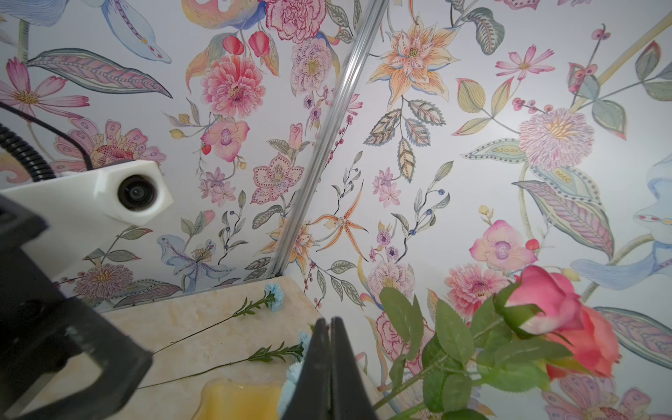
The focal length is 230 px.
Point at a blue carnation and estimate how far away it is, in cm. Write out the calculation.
Location: (271, 287)
Opposite edges: (270, 283), (280, 308)
Size in the image = √((280 - 270)² + (308 - 283)²) = 27 px
Real size ≈ 7.0 cm
Depth = focal length · real size / size in the image = 230 · 7.0 / 27 = 59.6 cm
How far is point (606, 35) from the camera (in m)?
0.368
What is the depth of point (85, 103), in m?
0.374
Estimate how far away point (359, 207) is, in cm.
64.6
